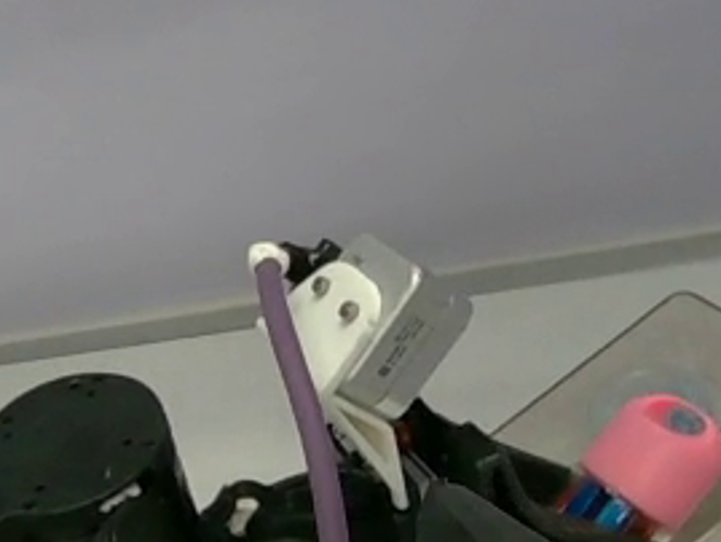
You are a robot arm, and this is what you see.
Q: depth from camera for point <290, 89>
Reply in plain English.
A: Measured from the camera, point <290, 89> is 66.1 centimetres away.
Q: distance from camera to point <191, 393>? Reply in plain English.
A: The range from the camera to point <191, 393> is 71.4 centimetres.
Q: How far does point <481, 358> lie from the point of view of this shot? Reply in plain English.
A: Looking through the camera, point <481, 358> is about 65.6 centimetres away.
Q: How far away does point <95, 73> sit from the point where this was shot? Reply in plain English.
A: Point <95, 73> has a depth from the camera of 66.8 centimetres.
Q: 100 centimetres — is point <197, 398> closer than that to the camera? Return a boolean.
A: true
